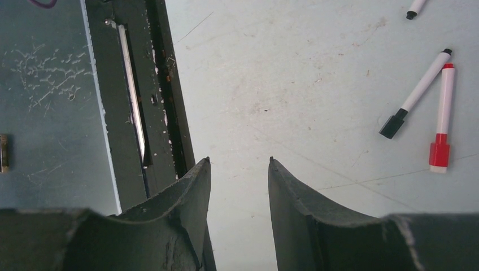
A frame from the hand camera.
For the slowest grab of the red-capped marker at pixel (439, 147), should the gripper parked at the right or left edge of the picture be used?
left
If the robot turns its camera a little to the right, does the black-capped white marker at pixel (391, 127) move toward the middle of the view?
yes
